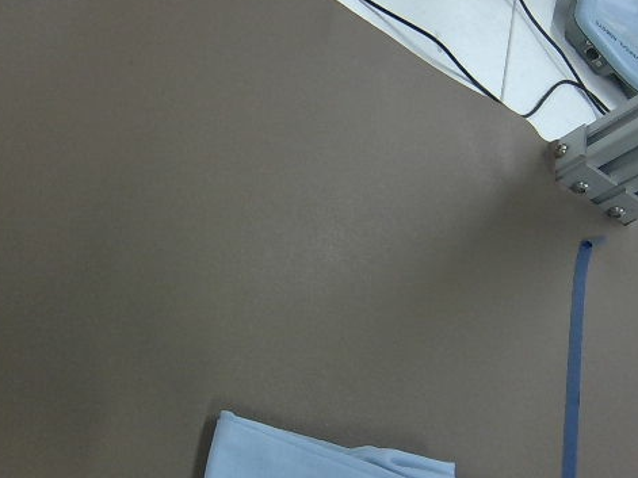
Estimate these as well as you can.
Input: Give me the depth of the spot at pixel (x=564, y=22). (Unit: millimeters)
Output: ~716mm
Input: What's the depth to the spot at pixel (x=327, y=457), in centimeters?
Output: ~25.5cm
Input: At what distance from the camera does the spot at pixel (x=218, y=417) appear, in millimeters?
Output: ~239mm
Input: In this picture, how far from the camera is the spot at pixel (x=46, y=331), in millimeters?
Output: ~220mm
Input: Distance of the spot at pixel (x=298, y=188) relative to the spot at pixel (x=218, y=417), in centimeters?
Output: ~11.7cm
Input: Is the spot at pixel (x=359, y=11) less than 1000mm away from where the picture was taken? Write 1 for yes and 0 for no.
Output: 1
